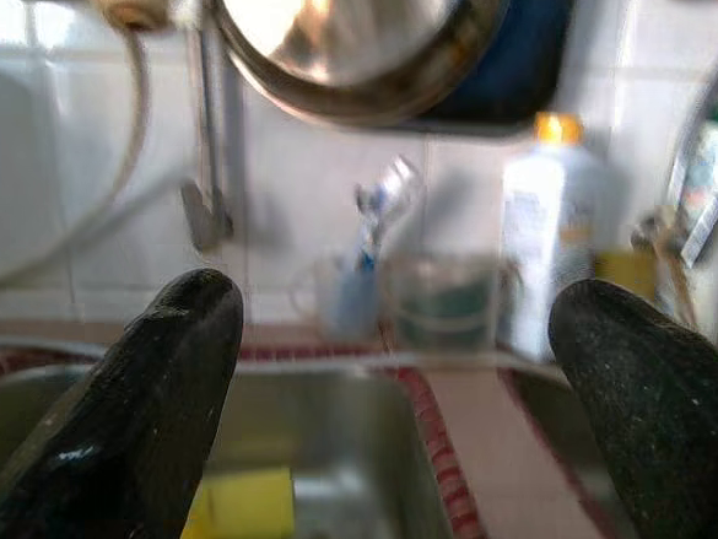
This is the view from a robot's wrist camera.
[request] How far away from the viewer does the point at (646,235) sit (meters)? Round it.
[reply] 0.53 meters
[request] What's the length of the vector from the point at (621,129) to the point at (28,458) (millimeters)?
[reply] 585 millimeters
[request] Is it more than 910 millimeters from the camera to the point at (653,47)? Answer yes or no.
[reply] No
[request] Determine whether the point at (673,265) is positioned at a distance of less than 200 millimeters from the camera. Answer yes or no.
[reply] No
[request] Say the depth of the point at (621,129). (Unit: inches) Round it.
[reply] 20 inches
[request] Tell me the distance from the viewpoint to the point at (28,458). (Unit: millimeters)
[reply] 56 millimeters
